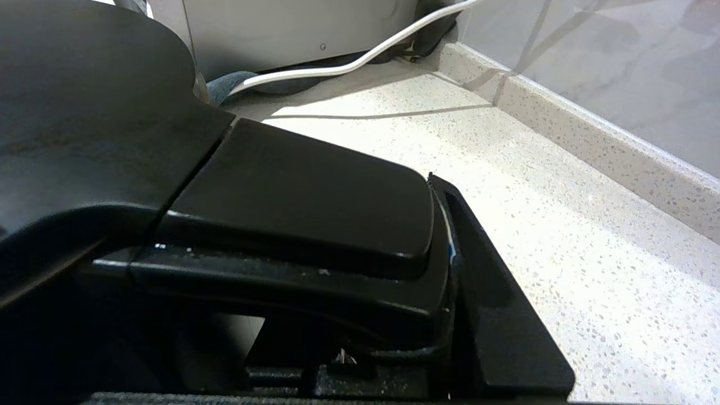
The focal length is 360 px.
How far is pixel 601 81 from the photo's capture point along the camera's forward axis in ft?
1.283

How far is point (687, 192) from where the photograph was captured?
34.6 centimetres

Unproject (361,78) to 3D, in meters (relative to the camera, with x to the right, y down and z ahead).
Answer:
(-0.002, -0.176, 0.509)

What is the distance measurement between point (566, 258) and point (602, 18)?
25.7cm

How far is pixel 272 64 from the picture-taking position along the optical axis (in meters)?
0.430

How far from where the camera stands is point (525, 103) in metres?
0.458

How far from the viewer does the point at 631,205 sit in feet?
1.209

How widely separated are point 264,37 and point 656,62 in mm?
398

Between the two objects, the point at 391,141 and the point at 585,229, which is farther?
the point at 391,141

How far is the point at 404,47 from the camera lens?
22.09 inches

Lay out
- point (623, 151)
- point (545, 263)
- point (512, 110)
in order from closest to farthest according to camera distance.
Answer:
point (545, 263) < point (623, 151) < point (512, 110)

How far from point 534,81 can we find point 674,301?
286 mm

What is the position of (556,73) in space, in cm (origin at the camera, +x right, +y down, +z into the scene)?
(22.9, -15.4, 42.8)

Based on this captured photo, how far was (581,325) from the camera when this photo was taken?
0.261 metres

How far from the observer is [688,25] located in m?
0.322

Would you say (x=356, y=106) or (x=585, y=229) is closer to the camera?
(x=585, y=229)

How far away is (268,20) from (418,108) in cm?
20.4

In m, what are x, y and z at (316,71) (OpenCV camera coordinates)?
(-0.050, -0.143, 0.391)

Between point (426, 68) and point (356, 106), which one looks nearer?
point (356, 106)

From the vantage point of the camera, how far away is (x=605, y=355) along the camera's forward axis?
24.6 cm

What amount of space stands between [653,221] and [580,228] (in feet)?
0.277

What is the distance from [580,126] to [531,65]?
100 millimetres

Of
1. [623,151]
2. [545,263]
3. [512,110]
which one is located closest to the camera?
[545,263]
